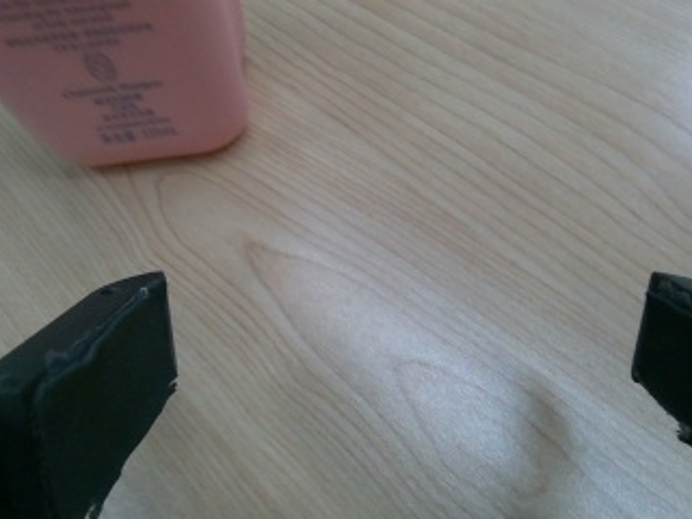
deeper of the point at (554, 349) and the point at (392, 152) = The point at (392, 152).
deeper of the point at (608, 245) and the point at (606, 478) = The point at (608, 245).
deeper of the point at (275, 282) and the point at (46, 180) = The point at (46, 180).
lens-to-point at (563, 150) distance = 156 mm.
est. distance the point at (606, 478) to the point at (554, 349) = 32 mm.
